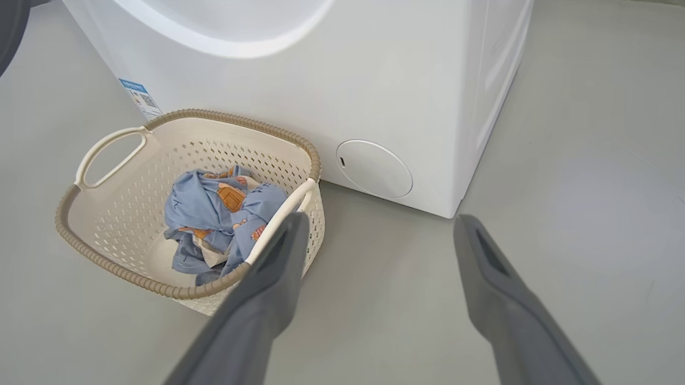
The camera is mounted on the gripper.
(1) what's the real distance pixel [472, 66] to pixel [88, 205]
Solution: approximately 0.464 meters
(2) Depth reading at pixel [299, 355]?
Solution: approximately 0.419 meters
(3) Quick sanity check: pixel [37, 294] more than 1 meter out from the camera?
Solution: no
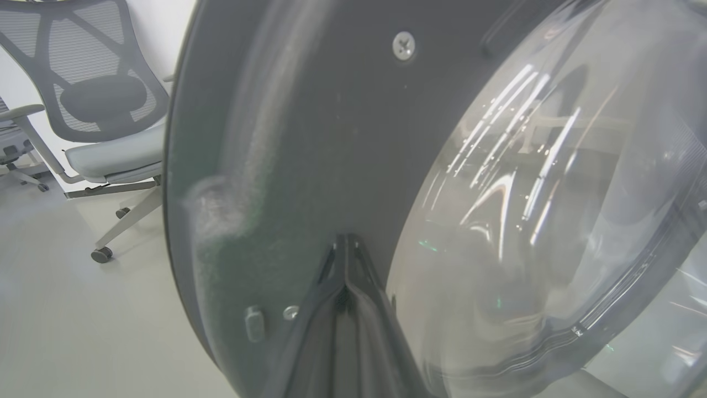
(4) what's the real distance pixel [89, 57] to pixel [95, 44]
Solution: approximately 0.064 meters
(5) Depth reading at pixel [55, 69]?
Solution: approximately 1.006 meters
(6) Quick sanity check: pixel [89, 57] more than 0.5 meters out from the camera?
Solution: yes
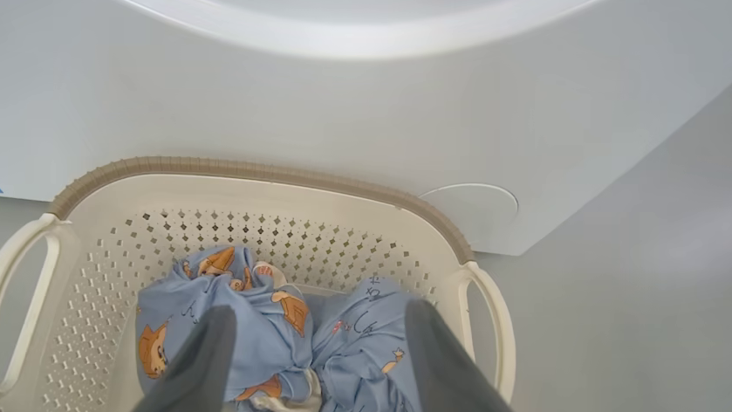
(7) what's the real distance pixel [516, 24] to pixel [717, 319]
Solution: approximately 0.517 meters
(8) Depth reading at pixel [682, 348]?
Solution: approximately 0.502 meters
(9) Quick sanity check: pixel [717, 319] more than 0.2 meters out from the camera?
Solution: yes
